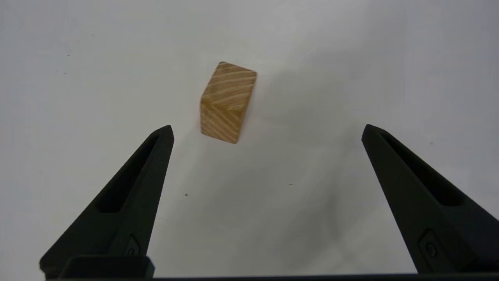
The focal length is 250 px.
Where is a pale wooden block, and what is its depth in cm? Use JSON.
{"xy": [226, 96], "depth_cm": 14.2}
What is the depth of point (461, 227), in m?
0.067
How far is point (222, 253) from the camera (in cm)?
18.8
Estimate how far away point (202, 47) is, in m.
0.156
